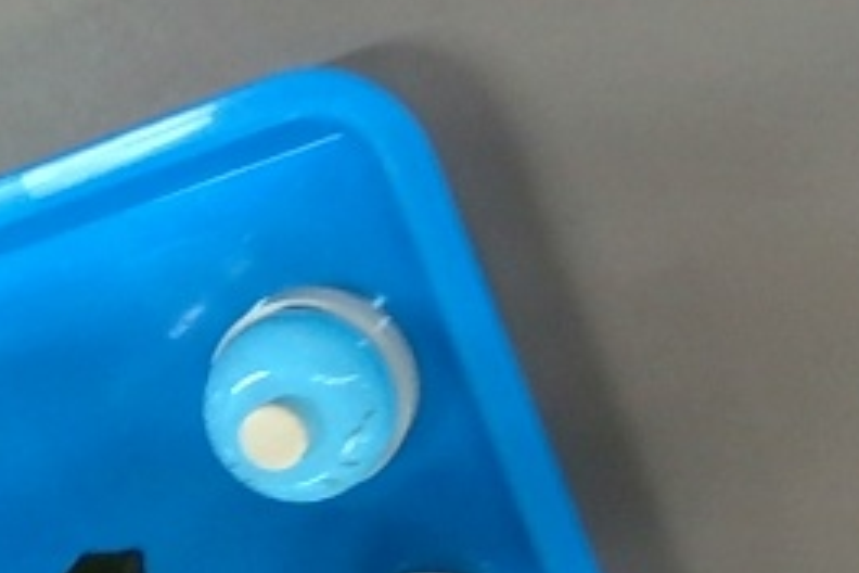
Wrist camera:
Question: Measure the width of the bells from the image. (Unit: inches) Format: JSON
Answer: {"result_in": 2.5}

